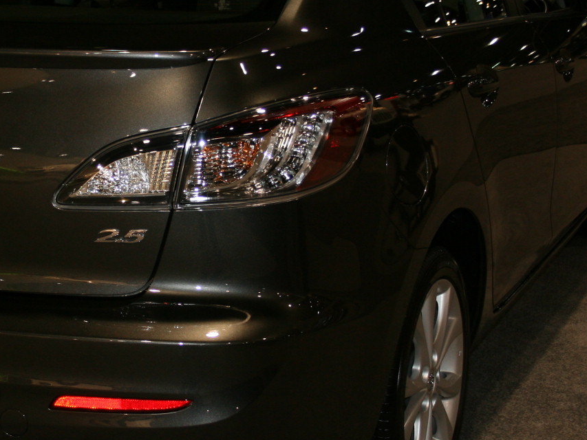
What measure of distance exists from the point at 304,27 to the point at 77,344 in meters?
0.83

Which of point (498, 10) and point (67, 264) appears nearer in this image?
point (67, 264)

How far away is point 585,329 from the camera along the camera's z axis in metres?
4.39

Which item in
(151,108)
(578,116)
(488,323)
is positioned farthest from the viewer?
(578,116)

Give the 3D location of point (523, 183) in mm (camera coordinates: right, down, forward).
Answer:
(640, -104, 3543)

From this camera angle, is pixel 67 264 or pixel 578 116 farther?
pixel 578 116

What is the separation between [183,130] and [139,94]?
0.37 feet

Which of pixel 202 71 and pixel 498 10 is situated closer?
pixel 202 71

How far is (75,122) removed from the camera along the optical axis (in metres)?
2.29

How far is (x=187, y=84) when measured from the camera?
2.30 metres

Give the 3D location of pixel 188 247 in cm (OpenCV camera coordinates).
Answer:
(-19, 5, 229)

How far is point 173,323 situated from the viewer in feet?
7.51

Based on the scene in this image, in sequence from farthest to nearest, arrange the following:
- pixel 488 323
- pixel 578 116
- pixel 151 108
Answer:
pixel 578 116
pixel 488 323
pixel 151 108

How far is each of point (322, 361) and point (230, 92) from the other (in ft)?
1.83

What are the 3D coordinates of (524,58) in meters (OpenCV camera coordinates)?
(0.64, -0.45, 3.52)

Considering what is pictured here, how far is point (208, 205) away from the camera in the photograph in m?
2.28

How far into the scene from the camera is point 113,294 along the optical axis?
2.31 metres

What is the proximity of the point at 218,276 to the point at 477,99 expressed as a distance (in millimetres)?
1084

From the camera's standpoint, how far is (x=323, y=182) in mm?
2395

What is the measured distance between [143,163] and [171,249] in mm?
168

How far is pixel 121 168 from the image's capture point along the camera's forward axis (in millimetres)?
2285

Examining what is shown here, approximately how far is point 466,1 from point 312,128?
1.16 meters

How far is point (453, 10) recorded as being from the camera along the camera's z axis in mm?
3284
